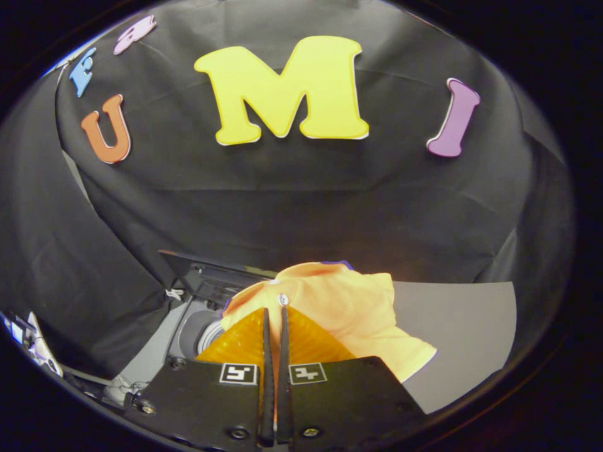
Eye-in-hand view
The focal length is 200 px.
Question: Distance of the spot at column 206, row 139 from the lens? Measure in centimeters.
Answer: Roughly 44.6 cm

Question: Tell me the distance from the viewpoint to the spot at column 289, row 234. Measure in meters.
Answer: Roughly 0.716 m

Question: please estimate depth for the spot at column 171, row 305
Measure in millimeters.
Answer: Roughly 1089 mm

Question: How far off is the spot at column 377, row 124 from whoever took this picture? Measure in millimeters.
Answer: Roughly 392 mm

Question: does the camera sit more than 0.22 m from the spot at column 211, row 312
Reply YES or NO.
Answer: YES

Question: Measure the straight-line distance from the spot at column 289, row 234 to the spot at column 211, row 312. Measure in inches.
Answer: Roughly 15.7 in

